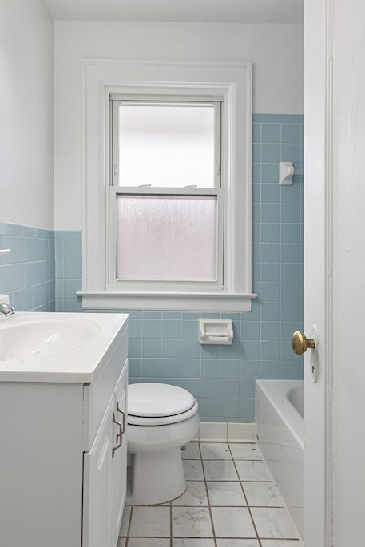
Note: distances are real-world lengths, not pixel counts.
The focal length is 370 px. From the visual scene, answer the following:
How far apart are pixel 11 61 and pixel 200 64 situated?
105cm

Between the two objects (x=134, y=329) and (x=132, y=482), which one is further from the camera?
(x=134, y=329)

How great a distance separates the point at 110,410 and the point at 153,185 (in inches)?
56.7

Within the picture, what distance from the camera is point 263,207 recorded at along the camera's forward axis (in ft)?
7.00

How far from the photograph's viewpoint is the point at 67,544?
78 cm

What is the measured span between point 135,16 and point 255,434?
245cm

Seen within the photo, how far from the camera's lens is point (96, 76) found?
201 cm

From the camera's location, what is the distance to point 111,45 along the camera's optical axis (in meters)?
2.01

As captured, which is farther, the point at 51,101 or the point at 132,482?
the point at 51,101

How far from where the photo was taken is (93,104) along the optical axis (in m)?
2.03

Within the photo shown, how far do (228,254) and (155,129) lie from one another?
2.86 feet

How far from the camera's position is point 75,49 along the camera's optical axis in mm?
2003

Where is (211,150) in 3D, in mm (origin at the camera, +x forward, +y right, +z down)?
(2191, 172, -749)

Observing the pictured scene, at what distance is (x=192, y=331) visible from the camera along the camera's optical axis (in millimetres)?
2134

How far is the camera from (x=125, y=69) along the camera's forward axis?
202 centimetres

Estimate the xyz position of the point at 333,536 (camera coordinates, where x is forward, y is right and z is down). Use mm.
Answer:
(657, 258, 449)

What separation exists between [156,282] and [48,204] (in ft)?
2.47

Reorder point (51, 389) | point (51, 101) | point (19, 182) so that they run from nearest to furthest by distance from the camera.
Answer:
point (51, 389)
point (19, 182)
point (51, 101)

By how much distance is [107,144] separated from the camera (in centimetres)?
212

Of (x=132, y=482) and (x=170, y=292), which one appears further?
(x=170, y=292)

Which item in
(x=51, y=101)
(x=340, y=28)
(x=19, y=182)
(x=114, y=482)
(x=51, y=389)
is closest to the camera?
(x=340, y=28)

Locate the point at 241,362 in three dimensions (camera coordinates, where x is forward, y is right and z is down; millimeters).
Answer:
(2167, 341, 516)

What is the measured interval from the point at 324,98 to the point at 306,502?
2.56 feet
